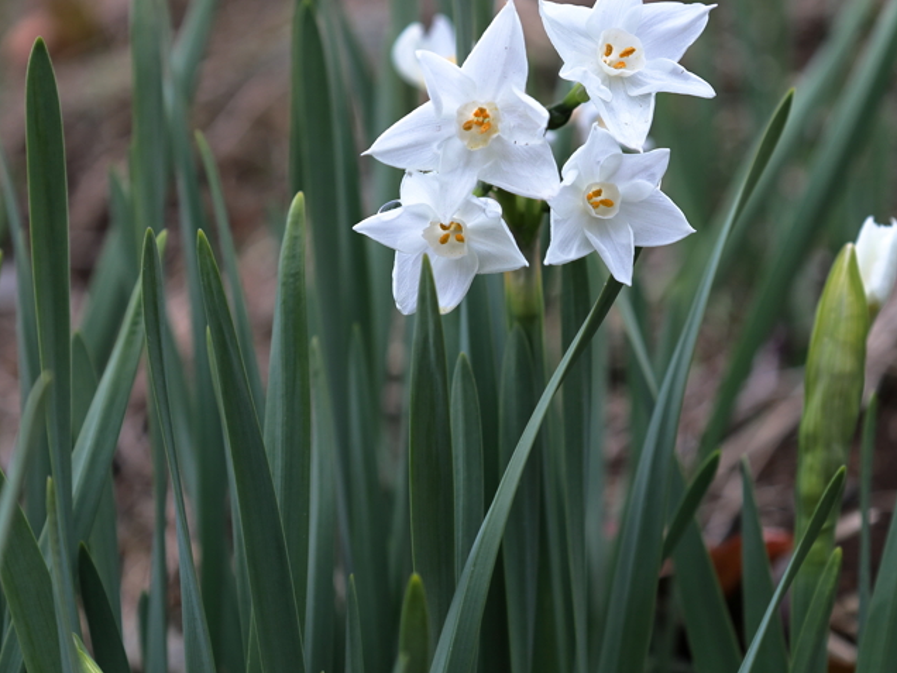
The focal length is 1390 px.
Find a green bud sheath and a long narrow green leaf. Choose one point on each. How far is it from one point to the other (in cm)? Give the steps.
Green bud sheath: at (831, 392), depth ≈ 29.5 cm
Long narrow green leaf: at (50, 268), depth ≈ 25.4 cm
Gap across the image ≈ 15.2 cm
Depth gap = 29.5 - 25.4 = 4.1 cm
Distance = √(gap across the image² + depth gap²) = √(15.2² + 4.1²) = 15.7 cm
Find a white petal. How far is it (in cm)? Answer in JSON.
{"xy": [499, 55], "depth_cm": 24.2}
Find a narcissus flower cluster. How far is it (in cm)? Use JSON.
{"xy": [516, 151], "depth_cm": 24.2}
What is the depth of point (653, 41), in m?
0.258
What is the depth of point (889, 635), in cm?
28.1
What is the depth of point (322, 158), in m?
0.334
